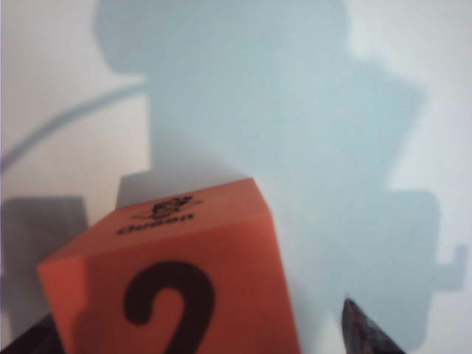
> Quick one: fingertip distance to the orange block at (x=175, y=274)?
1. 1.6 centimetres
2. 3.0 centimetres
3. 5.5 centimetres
2
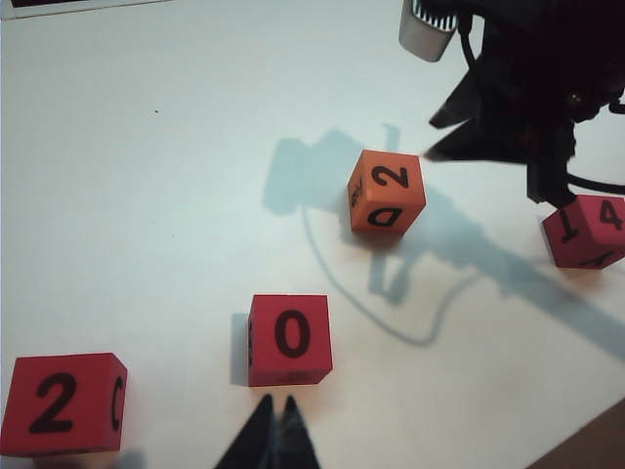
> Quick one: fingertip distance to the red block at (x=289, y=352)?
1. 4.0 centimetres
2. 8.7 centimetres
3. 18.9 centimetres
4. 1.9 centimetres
3
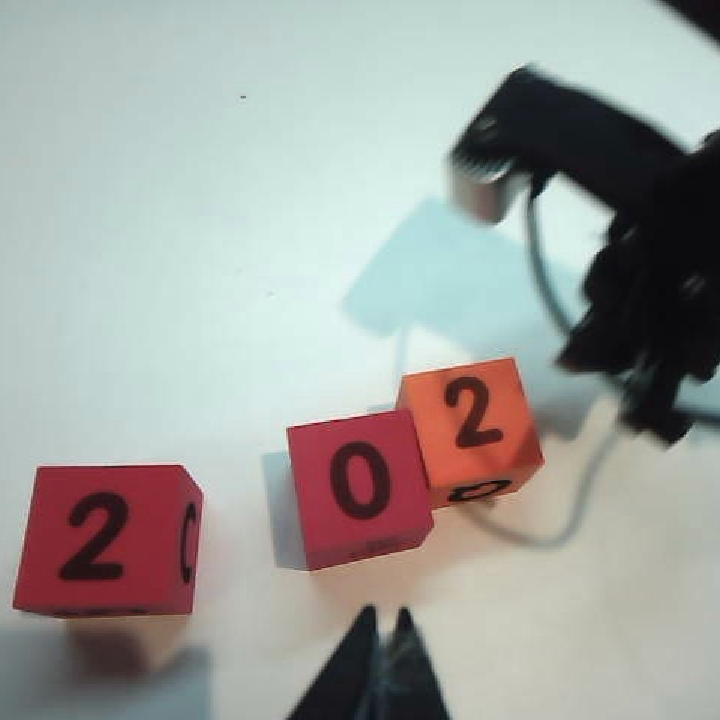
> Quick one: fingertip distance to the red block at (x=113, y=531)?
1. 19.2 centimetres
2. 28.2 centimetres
1
